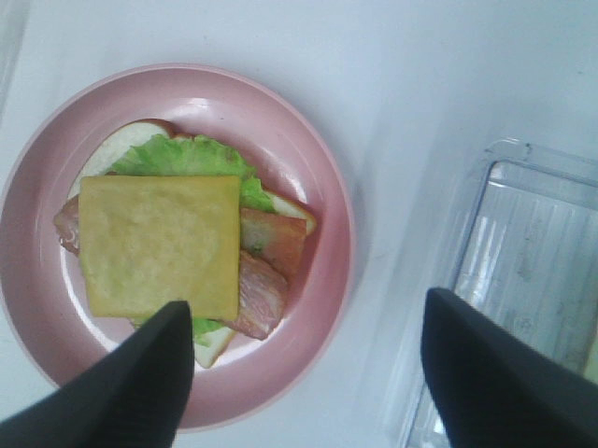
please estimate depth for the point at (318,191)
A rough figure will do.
Around 279 mm.
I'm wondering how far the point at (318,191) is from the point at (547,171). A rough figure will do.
That's roughly 140 mm.
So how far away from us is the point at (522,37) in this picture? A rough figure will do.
286 mm from the camera.
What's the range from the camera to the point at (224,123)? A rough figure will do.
Looks like 285 mm.
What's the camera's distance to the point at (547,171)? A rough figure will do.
I'd estimate 286 mm.
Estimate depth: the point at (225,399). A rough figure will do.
About 276 mm from the camera.
